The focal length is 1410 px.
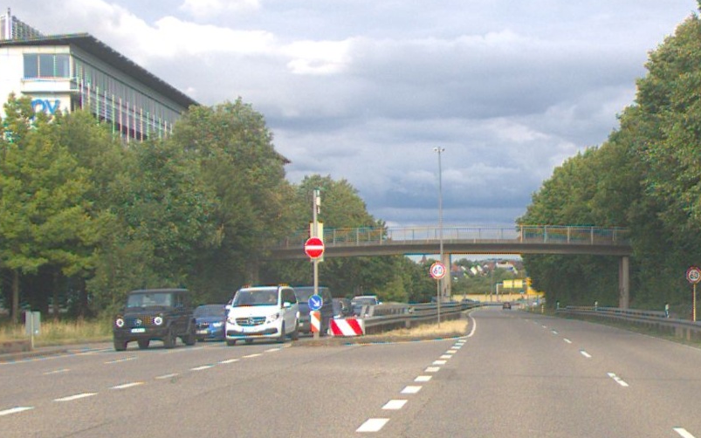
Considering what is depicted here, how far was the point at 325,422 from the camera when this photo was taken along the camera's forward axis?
17.1 m

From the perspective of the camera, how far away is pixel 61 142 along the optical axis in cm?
8309

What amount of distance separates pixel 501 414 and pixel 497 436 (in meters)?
2.74

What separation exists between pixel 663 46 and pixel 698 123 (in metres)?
9.20

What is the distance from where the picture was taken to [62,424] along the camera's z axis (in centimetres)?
1778

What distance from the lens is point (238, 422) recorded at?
57.5 feet

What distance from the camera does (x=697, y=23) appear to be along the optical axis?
4872 centimetres

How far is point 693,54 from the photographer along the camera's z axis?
4751cm

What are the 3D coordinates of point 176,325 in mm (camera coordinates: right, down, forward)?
(-5835, 3488, 49090)

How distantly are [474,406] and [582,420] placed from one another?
247cm

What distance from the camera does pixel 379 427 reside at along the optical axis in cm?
1646

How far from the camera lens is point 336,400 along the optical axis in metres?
20.8

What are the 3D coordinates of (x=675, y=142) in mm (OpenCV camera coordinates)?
(10937, -2501, 46918)

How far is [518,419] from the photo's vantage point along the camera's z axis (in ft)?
57.1

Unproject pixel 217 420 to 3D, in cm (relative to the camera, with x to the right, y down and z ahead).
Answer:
(-162, 237, 1764)

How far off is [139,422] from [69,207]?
66.8 meters
